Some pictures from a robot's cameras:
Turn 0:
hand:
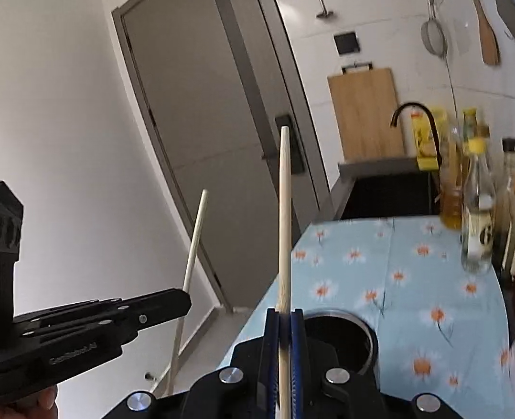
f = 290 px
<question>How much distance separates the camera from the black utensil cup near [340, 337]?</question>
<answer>I'd say 0.261 metres.</answer>
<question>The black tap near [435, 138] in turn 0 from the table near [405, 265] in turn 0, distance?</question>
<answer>I get 0.597 metres.</answer>
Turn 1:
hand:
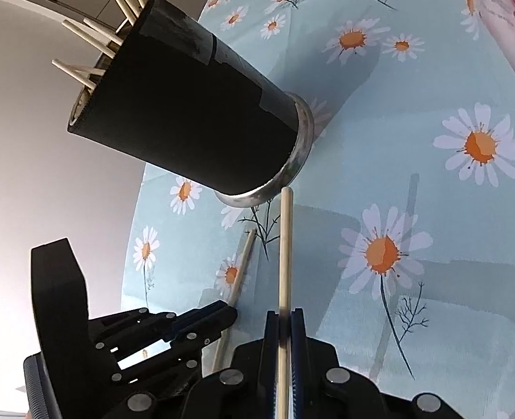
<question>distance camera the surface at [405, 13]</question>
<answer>That's 0.208 metres.</answer>
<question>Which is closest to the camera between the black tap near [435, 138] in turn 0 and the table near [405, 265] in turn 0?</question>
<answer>The table, it seems.</answer>
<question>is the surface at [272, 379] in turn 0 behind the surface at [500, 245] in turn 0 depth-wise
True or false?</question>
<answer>false</answer>
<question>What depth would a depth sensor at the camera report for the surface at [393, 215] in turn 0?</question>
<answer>Close to 1.107 metres.</answer>
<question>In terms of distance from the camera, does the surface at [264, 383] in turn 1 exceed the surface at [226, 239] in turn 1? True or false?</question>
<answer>false</answer>
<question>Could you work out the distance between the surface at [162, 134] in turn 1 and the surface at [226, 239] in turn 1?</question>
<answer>0.124 metres</answer>
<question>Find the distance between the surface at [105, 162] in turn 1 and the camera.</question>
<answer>The depth is 1.364 metres.</answer>
